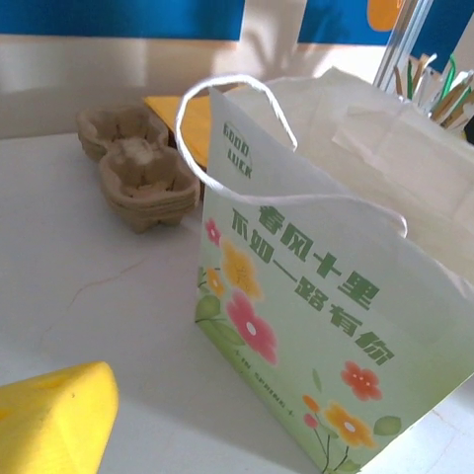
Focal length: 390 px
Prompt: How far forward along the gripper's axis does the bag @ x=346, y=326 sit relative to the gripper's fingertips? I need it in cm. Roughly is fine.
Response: ~11 cm.

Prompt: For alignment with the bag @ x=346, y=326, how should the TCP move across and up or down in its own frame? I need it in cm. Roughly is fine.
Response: Right by 3 cm, then down by 7 cm.

